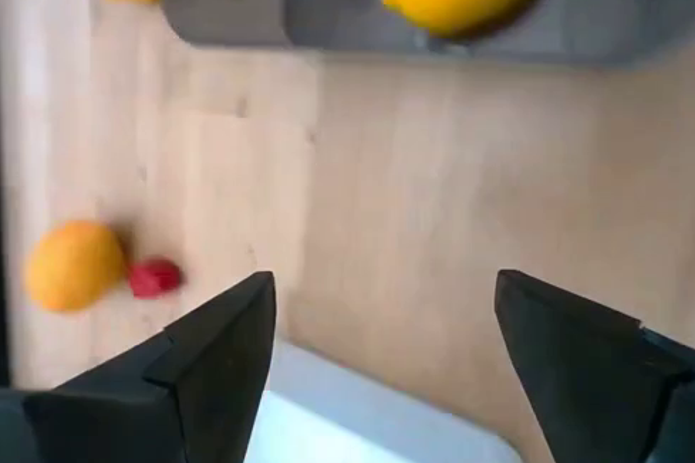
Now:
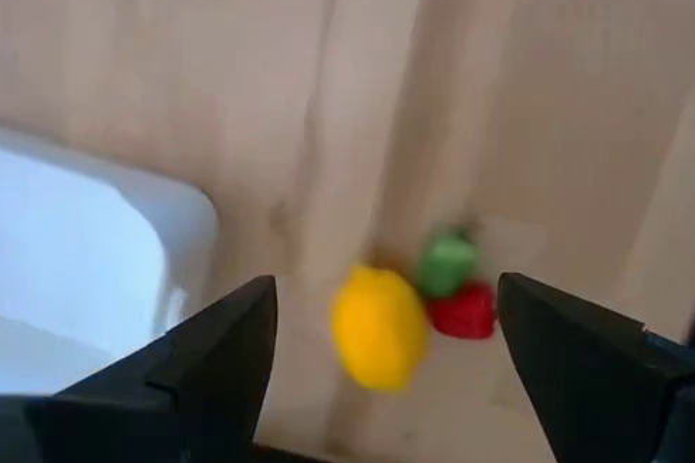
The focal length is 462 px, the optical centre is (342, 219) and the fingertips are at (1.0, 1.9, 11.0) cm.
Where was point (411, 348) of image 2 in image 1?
out of view
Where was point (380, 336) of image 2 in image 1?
out of view
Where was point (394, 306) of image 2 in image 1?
out of view
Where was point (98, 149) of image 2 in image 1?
[398, 382]
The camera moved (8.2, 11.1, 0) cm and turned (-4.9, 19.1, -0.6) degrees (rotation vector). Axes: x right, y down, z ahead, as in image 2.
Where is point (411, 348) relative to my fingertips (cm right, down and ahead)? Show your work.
Match in image 1: out of view, so can't triangulate
Depth ≈ 23.2 cm
Right of the camera = (x − centre x) × depth / focal length = (411 − 342) × 23.2 / 462 = 3.5 cm
Down from the camera = (y − centre y) × depth / focal length = (348 − 219) × 23.2 / 462 = 6.5 cm
Offset = (right, down, depth) − fingertips = (3.5, 6.5, 23.2) − (1.0, 1.9, 11.0) = (2.5, 4.6, 12.2) cm
If I closed now, would that point be between the fingertips? no
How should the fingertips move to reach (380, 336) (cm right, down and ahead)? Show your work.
Match in image 1: out of view, so can't triangulate
Depth ≈ 22.6 cm
Right of the camera = (x − centre x) × depth / focal length = (380 − 342) × 22.6 / 462 = 1.9 cm
Down from the camera = (y − centre y) × depth / focal length = (336 − 219) × 22.6 / 462 = 5.7 cm
Offset = (right, down, depth) − fingertips = (1.9, 5.7, 22.6) − (1.0, 1.9, 11.0) = (0.9, 3.8, 11.6) cm
If I closed now, would that point be between the fingertips? no
